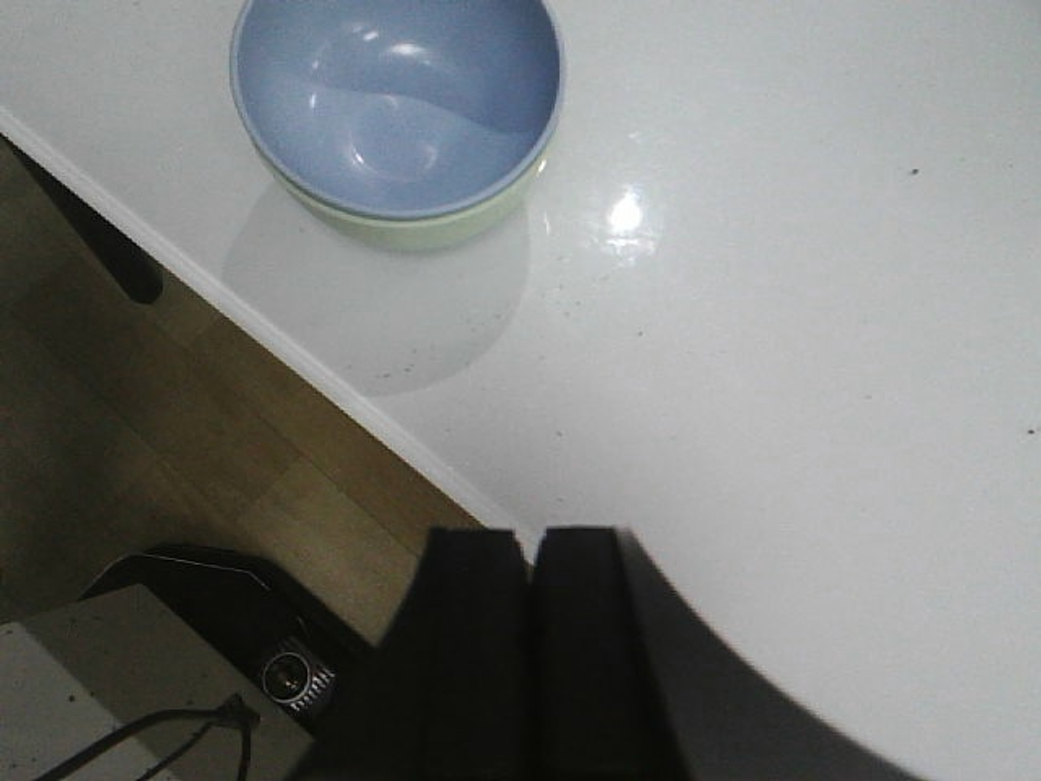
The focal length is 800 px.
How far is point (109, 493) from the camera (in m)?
1.11
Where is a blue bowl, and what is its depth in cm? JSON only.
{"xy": [396, 109], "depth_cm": 38.5}
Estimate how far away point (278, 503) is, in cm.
111.3
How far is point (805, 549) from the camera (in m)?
0.33
